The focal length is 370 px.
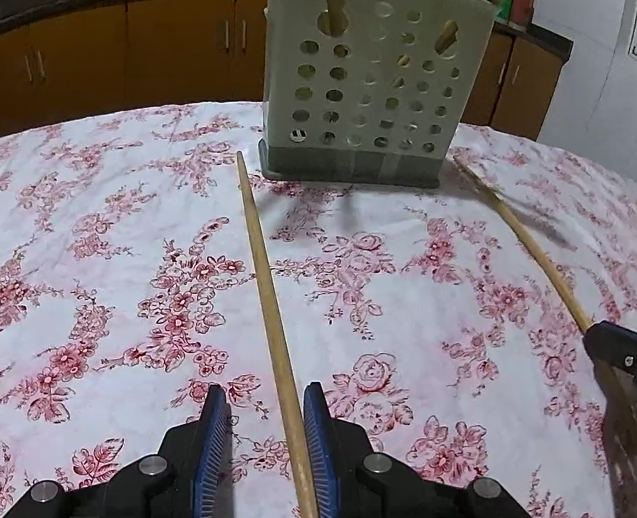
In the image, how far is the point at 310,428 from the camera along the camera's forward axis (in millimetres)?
103

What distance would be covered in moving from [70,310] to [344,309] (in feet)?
0.416

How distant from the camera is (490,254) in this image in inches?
8.46

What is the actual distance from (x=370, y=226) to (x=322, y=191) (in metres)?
0.041

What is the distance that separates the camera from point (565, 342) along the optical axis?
172 mm

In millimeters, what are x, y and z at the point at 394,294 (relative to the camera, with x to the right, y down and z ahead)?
(37, 17, 175)

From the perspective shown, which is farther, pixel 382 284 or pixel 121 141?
pixel 121 141

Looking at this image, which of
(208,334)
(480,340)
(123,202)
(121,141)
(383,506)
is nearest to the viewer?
(383,506)

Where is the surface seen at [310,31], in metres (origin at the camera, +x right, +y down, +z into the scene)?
(0.000, -0.122, 0.168)

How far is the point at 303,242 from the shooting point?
7.57 inches

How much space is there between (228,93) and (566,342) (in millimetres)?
1364

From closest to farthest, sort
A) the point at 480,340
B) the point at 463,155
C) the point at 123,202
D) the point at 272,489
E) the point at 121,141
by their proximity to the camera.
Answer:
the point at 272,489, the point at 480,340, the point at 123,202, the point at 121,141, the point at 463,155

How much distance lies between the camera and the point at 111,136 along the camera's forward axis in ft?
0.854

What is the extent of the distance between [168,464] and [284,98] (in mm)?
191

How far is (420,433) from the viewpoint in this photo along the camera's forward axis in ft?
0.412

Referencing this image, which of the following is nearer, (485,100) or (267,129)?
(267,129)

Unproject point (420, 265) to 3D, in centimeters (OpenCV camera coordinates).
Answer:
(5.5, 0.3, 19.3)

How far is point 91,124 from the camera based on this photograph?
279 mm

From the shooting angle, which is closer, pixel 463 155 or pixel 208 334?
pixel 208 334

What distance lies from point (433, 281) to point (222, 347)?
112 millimetres

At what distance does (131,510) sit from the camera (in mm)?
53

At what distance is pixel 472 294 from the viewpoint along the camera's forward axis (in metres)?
0.185

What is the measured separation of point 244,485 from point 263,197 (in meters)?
0.160
